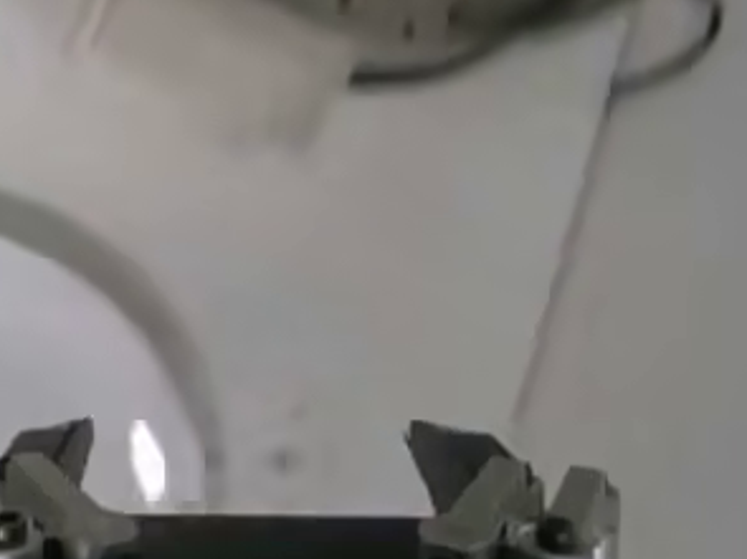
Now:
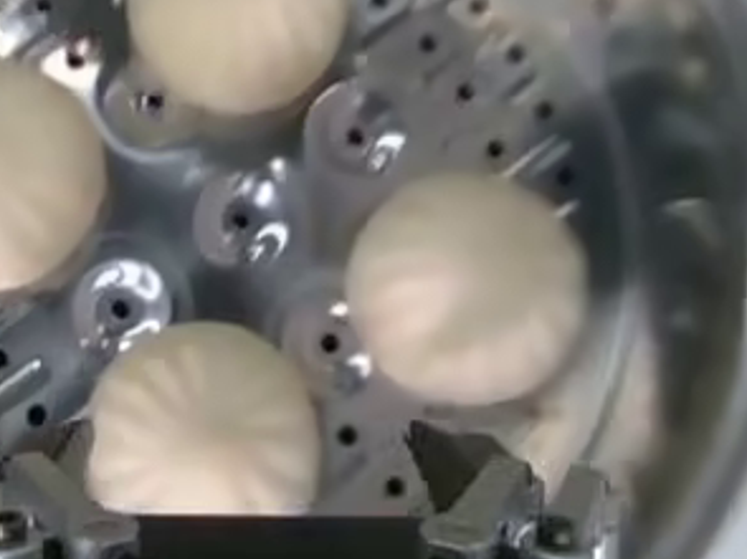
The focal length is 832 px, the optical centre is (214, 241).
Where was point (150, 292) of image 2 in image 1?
out of view
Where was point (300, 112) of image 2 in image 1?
out of view
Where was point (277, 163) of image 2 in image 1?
out of view
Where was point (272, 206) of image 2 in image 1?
out of view
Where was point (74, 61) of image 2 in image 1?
out of view
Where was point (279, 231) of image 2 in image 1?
out of view
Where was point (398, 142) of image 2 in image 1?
out of view
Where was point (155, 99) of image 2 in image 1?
out of view
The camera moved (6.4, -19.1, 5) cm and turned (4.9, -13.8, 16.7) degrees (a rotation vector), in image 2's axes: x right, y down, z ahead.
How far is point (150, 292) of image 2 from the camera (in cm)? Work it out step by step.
Same point in image 1: out of view, so can't triangulate
Estimated depth ~ 28.2 cm
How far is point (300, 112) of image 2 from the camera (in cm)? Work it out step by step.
Same point in image 1: out of view, so can't triangulate
Estimated depth ~ 29.3 cm
